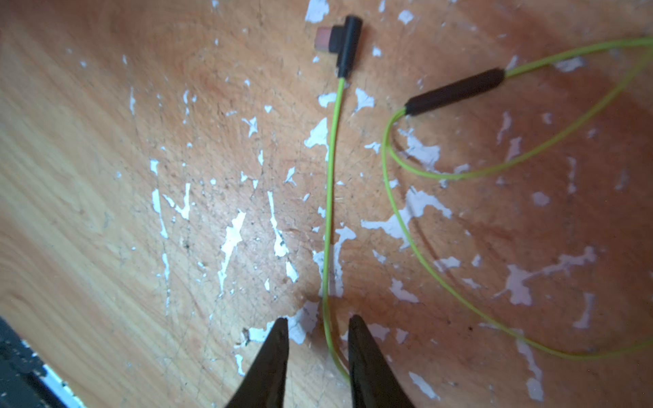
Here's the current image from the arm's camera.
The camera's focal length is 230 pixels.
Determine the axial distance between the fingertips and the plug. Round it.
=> 5cm.
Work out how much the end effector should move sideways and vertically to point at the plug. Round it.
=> Right: 1cm and up: 10cm.
